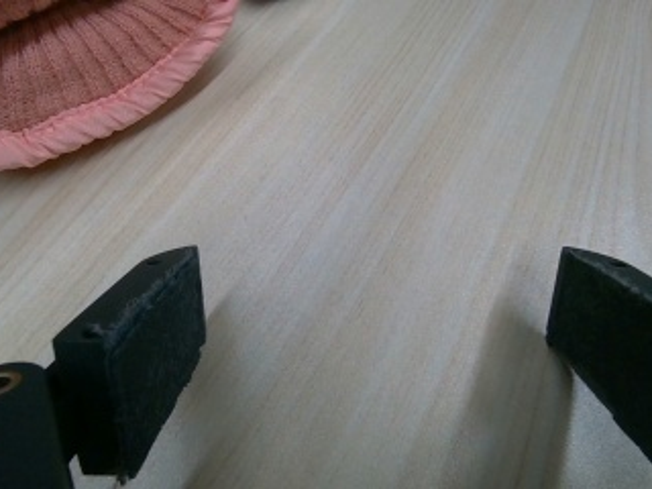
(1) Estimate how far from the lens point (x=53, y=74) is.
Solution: about 11.7 cm
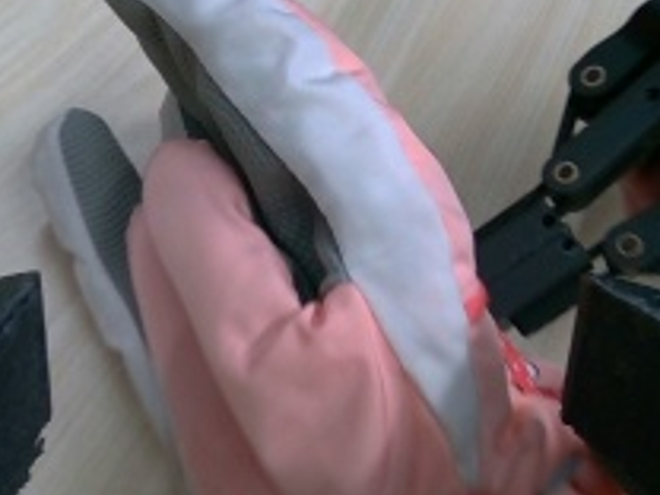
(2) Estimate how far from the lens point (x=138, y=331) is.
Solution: about 15.6 cm
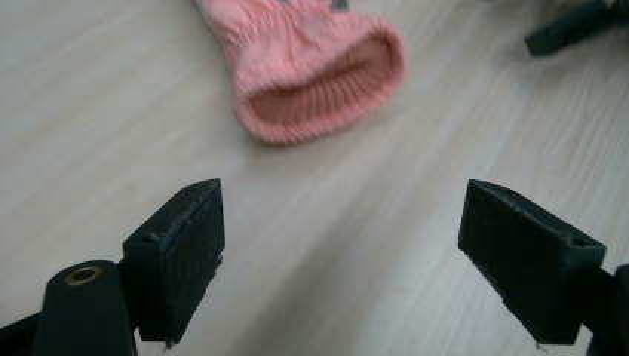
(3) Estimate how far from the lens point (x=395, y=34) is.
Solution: about 16.3 cm
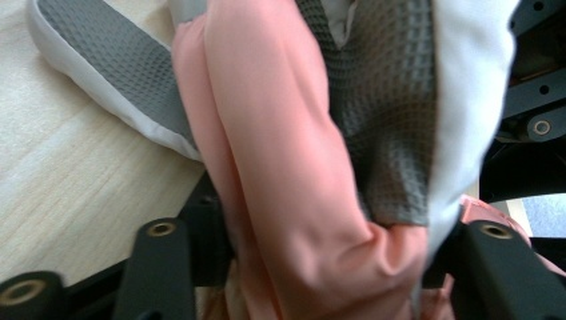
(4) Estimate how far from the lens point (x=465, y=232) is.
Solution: about 6.5 cm
